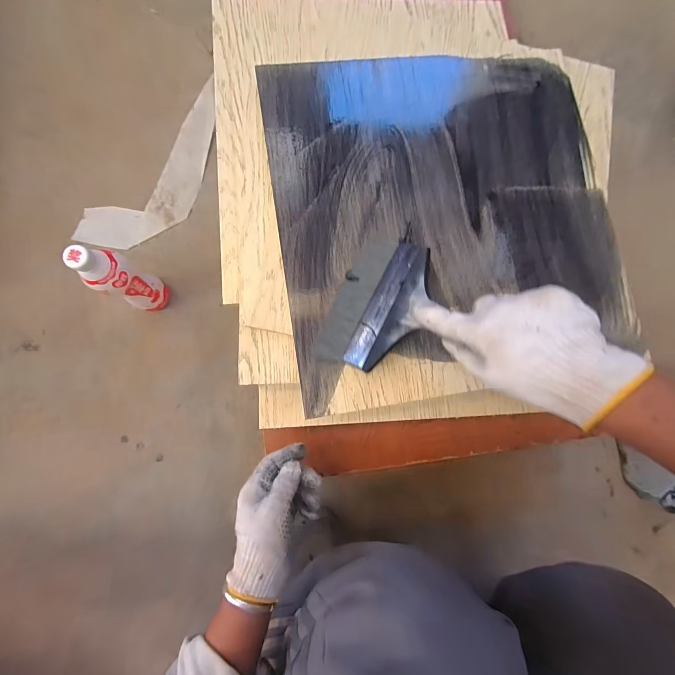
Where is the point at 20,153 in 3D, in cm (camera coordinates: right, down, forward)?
(-60.7, -35.3, 61.4)

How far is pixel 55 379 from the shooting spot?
0.574 m

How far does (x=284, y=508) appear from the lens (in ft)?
1.181

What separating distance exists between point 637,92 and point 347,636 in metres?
1.166

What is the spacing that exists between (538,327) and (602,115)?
1.459ft

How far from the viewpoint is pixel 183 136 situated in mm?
655

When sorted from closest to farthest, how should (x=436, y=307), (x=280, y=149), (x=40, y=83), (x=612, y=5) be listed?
(x=436, y=307) < (x=280, y=149) < (x=40, y=83) < (x=612, y=5)

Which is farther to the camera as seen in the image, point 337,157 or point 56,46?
point 56,46

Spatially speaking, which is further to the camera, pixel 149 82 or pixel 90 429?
pixel 149 82

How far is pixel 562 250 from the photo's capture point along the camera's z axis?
0.432 m

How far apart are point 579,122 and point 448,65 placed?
204mm

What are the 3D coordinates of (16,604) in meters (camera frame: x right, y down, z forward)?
(-0.510, 0.424, 0.509)

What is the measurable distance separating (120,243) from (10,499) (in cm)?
48.3

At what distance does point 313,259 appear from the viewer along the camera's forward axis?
40.1 centimetres

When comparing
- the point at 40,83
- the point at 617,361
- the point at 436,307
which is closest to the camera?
the point at 617,361

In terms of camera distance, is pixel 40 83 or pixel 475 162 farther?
pixel 40 83

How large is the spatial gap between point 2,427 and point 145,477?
0.881ft

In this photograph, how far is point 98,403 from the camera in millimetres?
572

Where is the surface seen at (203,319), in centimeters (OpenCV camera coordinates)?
(-25.3, -3.4, 60.4)

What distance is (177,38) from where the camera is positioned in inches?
26.84

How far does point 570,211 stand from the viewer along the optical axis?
0.436 metres

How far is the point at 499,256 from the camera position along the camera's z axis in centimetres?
42.1

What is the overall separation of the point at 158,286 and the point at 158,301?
2.8 centimetres
